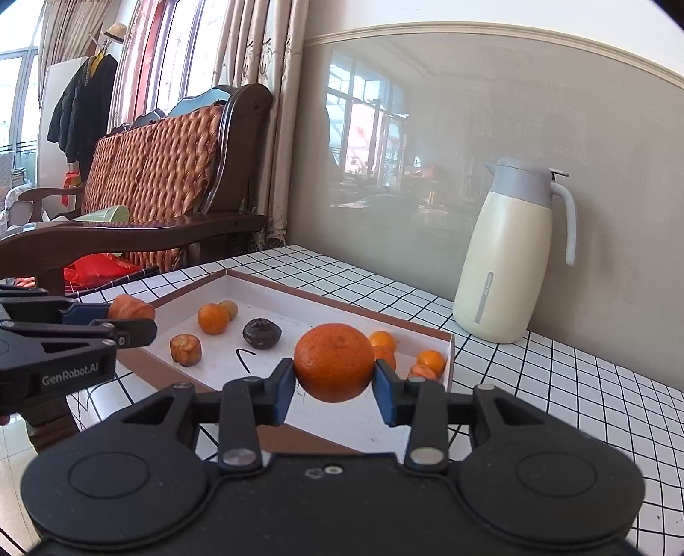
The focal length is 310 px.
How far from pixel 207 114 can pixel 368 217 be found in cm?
50.6

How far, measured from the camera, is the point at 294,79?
675mm

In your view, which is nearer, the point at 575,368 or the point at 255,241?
the point at 575,368

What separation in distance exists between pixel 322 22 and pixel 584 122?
0.694m

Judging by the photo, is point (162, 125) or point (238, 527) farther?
point (162, 125)

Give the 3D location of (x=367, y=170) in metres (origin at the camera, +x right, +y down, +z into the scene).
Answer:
(0.072, -0.265, 0.673)

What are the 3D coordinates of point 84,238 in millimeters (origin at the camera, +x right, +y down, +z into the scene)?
(-431, -89, 419)

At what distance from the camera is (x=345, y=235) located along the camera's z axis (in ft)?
2.453

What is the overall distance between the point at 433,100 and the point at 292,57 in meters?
0.383

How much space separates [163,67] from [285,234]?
1.756 metres

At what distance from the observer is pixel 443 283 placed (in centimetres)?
62.3

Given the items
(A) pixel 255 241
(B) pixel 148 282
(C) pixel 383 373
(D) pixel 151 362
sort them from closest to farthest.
(C) pixel 383 373 < (D) pixel 151 362 < (B) pixel 148 282 < (A) pixel 255 241

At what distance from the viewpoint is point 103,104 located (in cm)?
152.8

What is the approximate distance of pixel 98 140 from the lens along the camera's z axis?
145.4cm

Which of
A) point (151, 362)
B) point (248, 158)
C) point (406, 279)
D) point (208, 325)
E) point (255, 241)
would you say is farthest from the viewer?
point (255, 241)

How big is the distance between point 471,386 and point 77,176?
257.8 cm

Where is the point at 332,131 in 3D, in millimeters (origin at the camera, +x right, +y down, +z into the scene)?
(-5, -381, 698)

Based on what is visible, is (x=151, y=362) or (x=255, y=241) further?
(x=255, y=241)

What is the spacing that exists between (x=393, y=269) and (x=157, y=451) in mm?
661

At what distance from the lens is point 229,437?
0.208 feet

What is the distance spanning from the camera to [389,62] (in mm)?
566

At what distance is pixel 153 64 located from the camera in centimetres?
144.5

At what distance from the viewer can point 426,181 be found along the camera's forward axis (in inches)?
23.58
